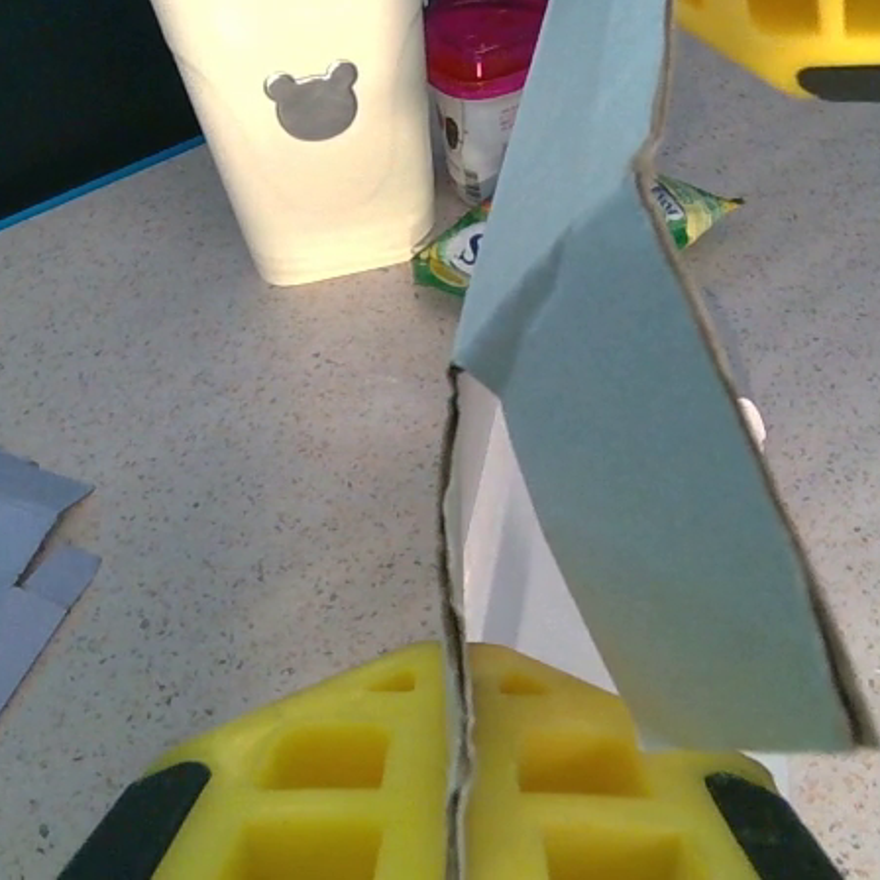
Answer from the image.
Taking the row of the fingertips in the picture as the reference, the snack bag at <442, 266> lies above it.
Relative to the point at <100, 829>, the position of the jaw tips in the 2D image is higher.
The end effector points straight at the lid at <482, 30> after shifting 0.012 m to the right and 0.067 m up.
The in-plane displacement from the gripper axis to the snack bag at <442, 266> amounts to 0.010 m to the left and 0.059 m down.
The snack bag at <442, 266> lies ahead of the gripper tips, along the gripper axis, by 0.376 m.
